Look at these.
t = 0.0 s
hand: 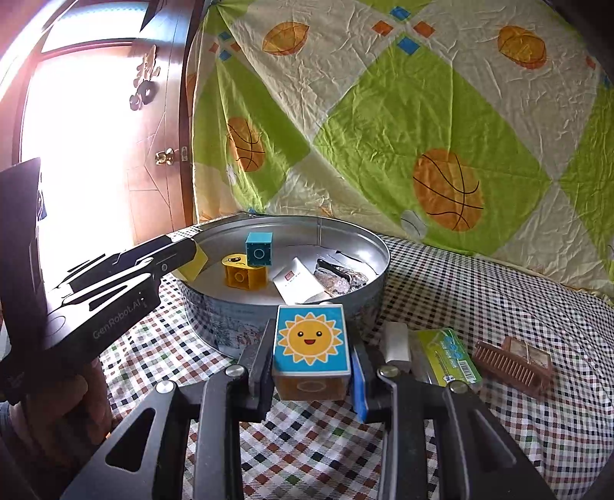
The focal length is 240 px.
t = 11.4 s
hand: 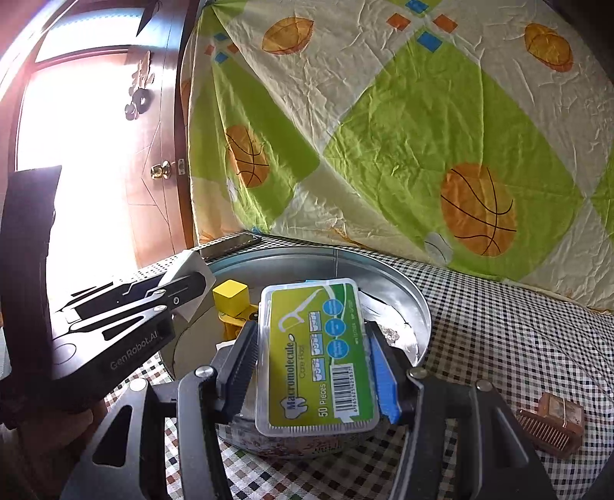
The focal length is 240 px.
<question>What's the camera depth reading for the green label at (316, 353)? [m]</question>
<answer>I'd estimate 0.097 m.</answer>
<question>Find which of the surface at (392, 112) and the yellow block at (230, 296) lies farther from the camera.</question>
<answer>It's the surface at (392, 112).</answer>
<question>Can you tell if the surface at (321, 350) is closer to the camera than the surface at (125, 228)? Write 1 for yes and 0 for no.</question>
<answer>1</answer>
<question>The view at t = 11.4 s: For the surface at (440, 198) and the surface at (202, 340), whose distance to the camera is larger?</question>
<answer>The surface at (440, 198), it's more distant.</answer>
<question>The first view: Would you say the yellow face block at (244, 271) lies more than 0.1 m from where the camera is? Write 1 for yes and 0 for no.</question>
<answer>1</answer>
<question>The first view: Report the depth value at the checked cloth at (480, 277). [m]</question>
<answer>That's 0.341 m.</answer>
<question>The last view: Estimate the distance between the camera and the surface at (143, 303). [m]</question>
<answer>Depth: 0.110 m.</answer>
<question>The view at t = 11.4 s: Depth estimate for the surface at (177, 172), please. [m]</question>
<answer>Maybe 0.631 m.</answer>
